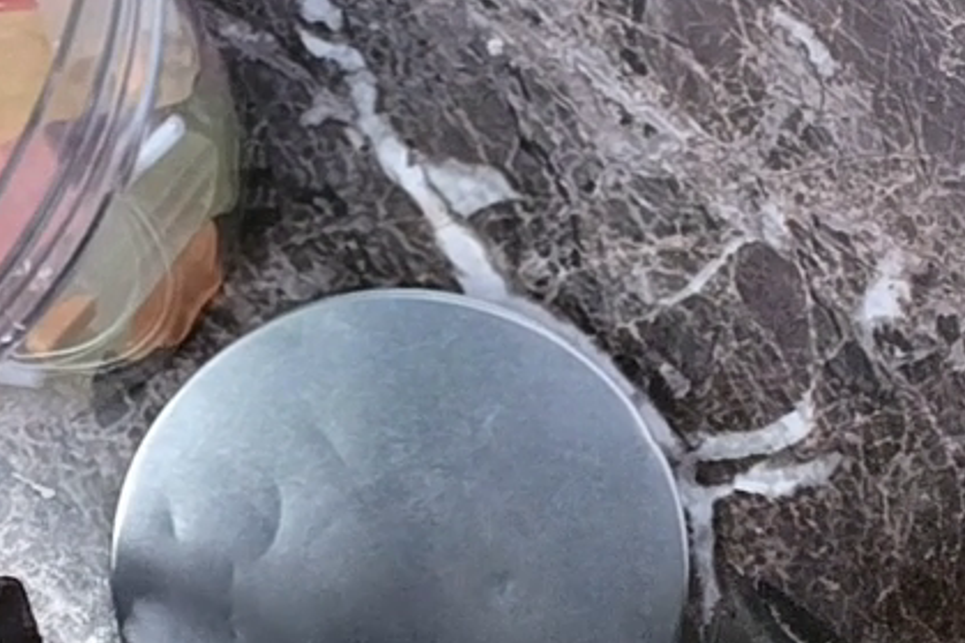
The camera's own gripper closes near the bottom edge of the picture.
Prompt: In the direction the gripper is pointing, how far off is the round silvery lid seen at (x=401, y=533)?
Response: 1.1 cm

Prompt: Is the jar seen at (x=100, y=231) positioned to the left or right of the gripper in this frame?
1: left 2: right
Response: 1: left

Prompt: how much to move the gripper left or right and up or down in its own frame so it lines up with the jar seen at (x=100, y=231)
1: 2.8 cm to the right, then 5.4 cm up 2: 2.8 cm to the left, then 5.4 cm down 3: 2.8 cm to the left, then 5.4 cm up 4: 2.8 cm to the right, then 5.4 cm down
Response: 3: 2.8 cm to the left, then 5.4 cm up

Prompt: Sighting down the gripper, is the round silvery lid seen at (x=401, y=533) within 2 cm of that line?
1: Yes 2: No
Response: 1: Yes

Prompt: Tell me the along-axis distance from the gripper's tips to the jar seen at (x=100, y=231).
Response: 0.9 cm

